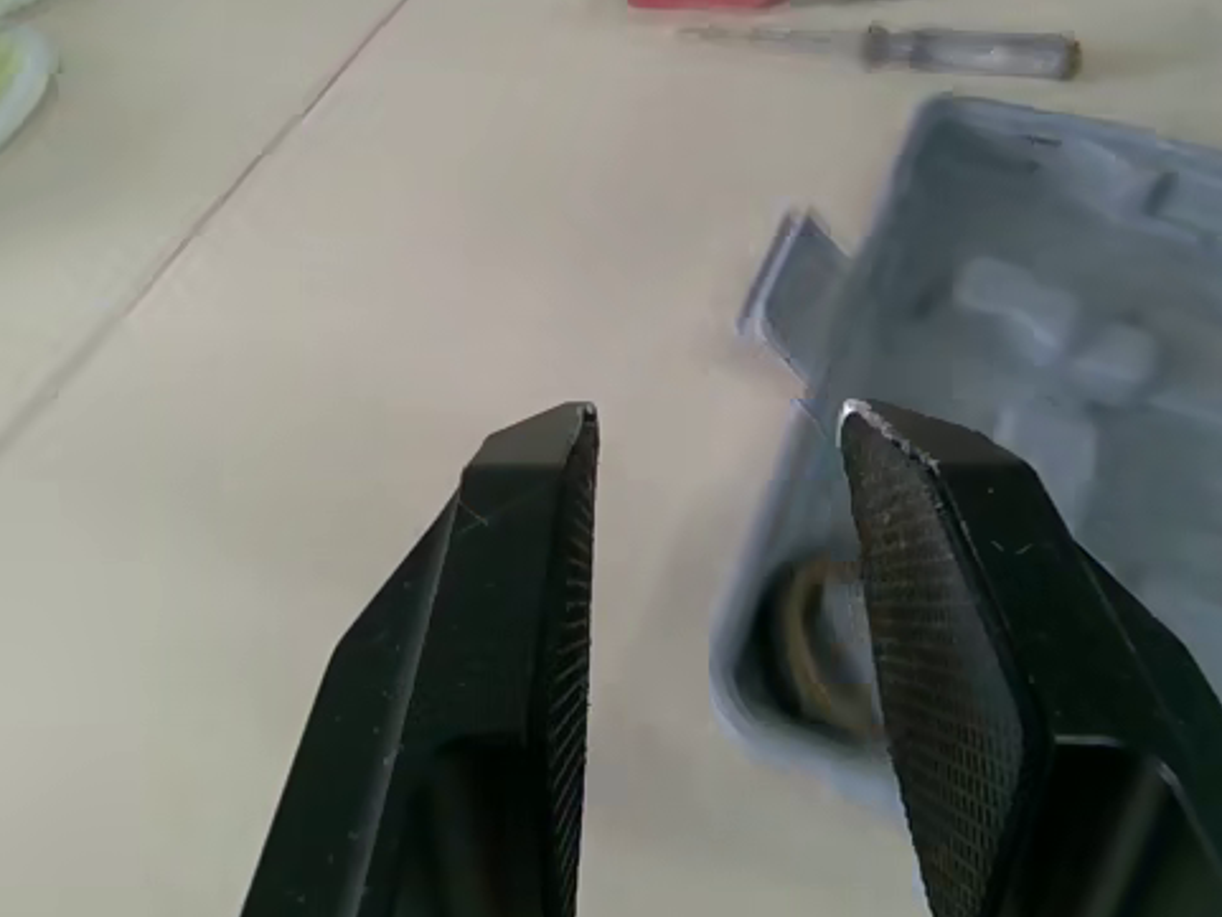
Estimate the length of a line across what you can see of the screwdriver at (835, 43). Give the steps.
Physical span ~ 12.5 cm
Opposite edges: (691, 36), (1077, 57)
Span in the image = sqrt((1077 - 691)**2 + (57 - 36)**2) = 387 px
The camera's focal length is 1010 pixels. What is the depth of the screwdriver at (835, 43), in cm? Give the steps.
Distance from the camera = focal length * physical span / span in the image = 1010 * 12.5 / 387 = 32.6 cm
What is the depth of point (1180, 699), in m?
0.06
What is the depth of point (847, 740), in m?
0.17
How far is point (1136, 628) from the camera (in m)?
0.06
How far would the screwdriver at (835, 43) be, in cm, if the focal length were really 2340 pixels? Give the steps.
Distance from the camera = focal length * physical span / span in the image = 2340 * 12.5 / 387 = 75.6 cm
